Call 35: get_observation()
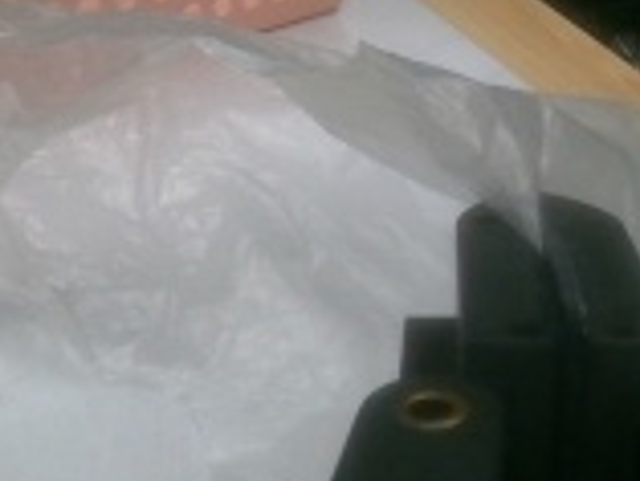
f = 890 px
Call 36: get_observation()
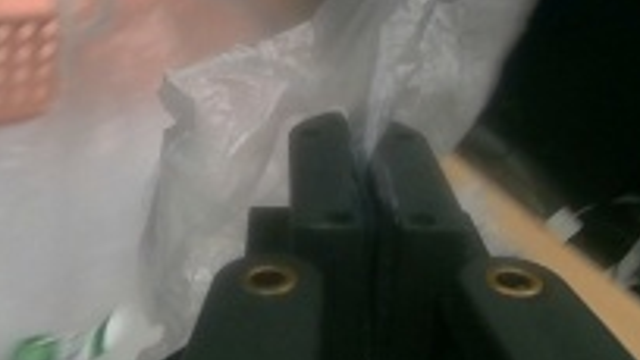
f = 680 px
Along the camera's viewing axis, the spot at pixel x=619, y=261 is 175.2 cm out.
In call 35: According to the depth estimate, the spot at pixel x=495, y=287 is 9.0 cm from the camera.
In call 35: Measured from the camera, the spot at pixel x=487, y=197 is 12.5 cm away.
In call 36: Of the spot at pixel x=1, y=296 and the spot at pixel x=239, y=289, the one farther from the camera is the spot at pixel x=1, y=296.
